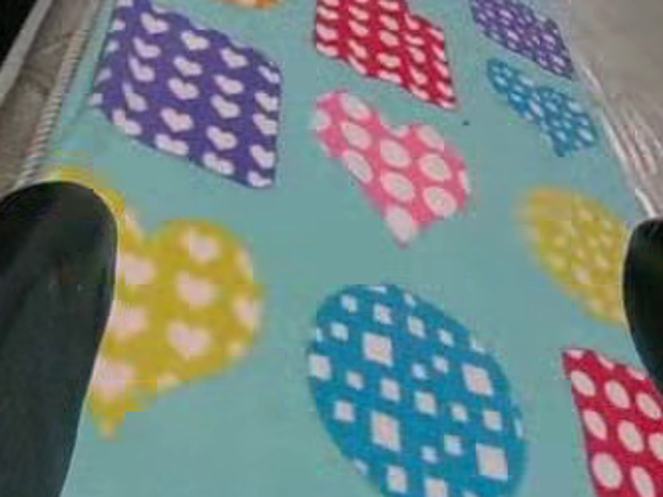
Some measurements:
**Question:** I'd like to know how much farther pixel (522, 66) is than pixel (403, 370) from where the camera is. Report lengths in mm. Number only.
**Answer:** 342

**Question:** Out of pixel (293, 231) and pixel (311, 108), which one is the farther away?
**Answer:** pixel (311, 108)

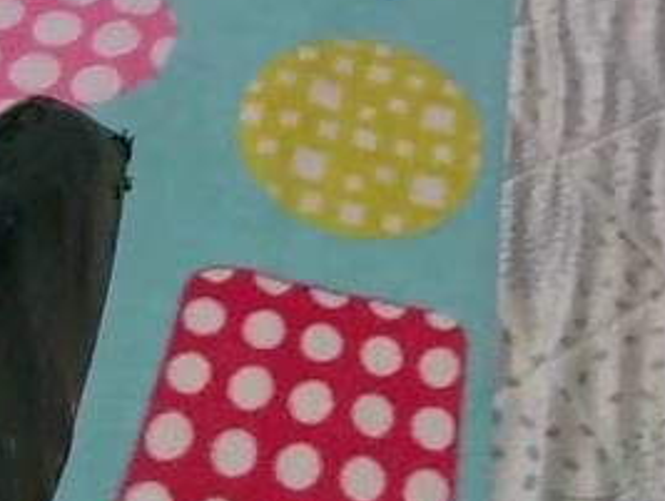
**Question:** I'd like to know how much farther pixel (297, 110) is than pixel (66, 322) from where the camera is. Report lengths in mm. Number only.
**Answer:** 451

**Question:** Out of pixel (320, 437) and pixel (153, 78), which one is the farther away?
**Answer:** pixel (153, 78)

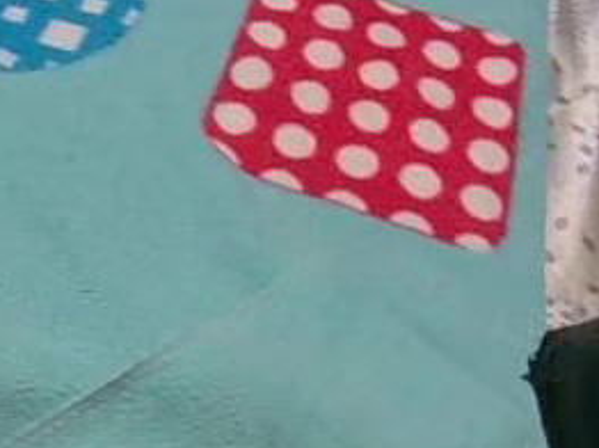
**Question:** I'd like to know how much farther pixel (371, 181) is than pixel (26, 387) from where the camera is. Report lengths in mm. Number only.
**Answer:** 115

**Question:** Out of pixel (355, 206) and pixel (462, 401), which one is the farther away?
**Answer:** pixel (355, 206)

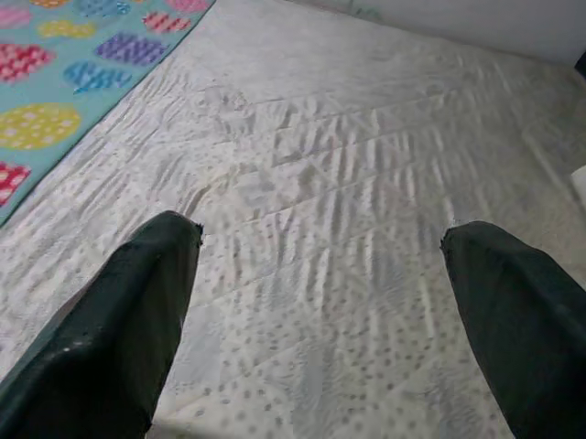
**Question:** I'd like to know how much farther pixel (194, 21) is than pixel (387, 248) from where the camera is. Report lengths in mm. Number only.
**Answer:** 448

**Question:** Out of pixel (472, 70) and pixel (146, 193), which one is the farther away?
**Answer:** pixel (472, 70)

